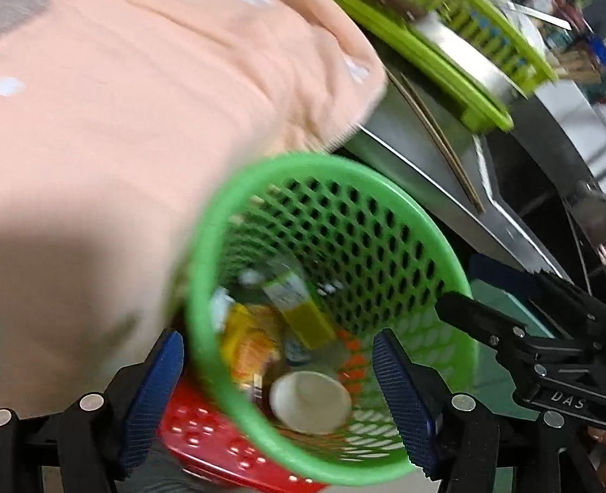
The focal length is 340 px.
Prompt: I'm wondering how far the peach towel at column 83, row 111 is from pixel column 136, row 19. Answer in a sentence.
Response: Pixel column 136, row 19 and the peach towel at column 83, row 111 are 123mm apart.

Prompt: dist pixel column 267, row 151 to the white paper cup at column 310, row 400? Answer in a sentence.
Response: The Euclidean distance from pixel column 267, row 151 to the white paper cup at column 310, row 400 measures 237mm.

Prompt: Any green perforated trash basket in view?
Response: Yes

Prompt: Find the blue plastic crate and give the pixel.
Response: I don't see a blue plastic crate.

Prompt: At which pixel can you see the red crate, and how far away, in millimetres?
Response: column 220, row 442, 366mm

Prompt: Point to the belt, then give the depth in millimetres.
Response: I don't see any belt in this image.

